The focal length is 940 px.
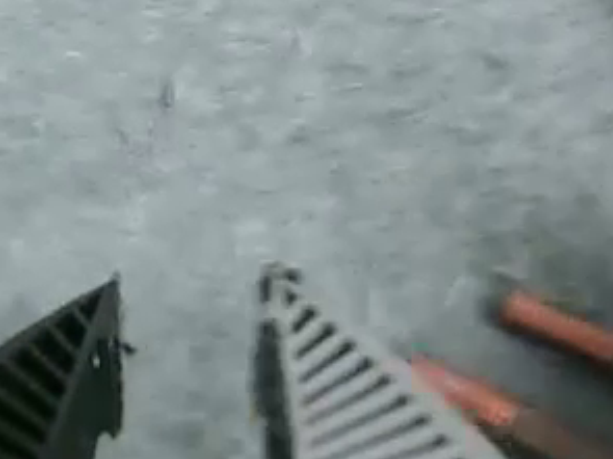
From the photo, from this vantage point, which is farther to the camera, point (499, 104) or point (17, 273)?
point (499, 104)

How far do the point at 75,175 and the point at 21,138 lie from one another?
22 mm

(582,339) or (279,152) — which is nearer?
(582,339)

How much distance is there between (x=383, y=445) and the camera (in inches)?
3.89

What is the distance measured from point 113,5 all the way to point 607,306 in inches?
6.65

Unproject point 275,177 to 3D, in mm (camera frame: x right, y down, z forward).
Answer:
(-8, -14, 255)

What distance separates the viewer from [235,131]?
26.4 centimetres

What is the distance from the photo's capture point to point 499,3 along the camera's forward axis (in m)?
0.300

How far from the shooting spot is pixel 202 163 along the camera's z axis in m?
0.257

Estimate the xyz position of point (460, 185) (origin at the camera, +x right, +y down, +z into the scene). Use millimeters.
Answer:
(41, -12, 257)

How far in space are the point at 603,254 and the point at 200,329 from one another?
0.336 ft

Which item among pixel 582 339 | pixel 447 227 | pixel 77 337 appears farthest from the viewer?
pixel 447 227

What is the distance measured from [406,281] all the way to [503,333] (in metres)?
0.025

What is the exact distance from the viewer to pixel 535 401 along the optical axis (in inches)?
8.78

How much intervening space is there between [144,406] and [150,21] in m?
0.129

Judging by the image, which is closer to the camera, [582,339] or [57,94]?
[582,339]

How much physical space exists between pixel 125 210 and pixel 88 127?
0.032 metres

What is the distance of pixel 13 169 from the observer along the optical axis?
9.93 inches

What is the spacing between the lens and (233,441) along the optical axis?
21.2cm

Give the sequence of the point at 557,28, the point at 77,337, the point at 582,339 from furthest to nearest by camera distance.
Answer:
the point at 557,28, the point at 582,339, the point at 77,337

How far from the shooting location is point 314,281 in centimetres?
23.8

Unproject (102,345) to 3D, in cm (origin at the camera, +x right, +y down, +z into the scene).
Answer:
(-2.6, 1.5, 12.1)

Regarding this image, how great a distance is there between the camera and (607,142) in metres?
0.269
